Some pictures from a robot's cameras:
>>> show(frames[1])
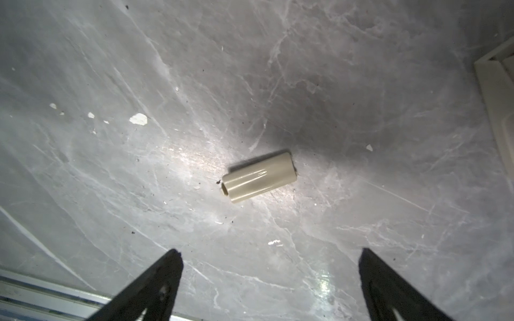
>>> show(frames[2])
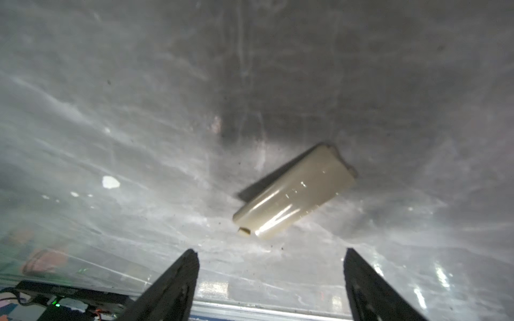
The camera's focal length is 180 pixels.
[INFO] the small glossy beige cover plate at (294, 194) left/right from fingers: Right by 0.013 m.
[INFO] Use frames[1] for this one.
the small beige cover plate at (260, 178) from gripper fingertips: 0.063 m.
